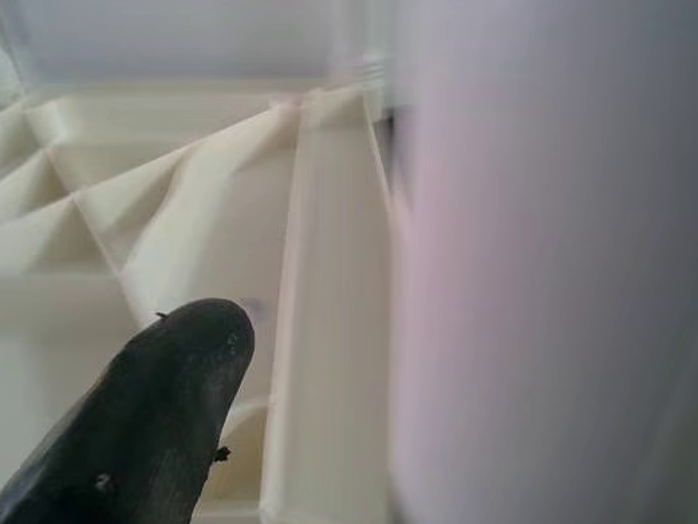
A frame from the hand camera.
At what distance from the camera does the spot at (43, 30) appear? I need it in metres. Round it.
~0.50 metres

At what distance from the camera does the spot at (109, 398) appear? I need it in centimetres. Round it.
~7 centimetres

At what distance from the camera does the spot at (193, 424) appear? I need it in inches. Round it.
~3 inches

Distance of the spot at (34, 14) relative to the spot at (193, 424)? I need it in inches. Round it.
~22 inches

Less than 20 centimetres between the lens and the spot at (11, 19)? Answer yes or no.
no

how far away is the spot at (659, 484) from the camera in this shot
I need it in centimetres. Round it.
~9 centimetres

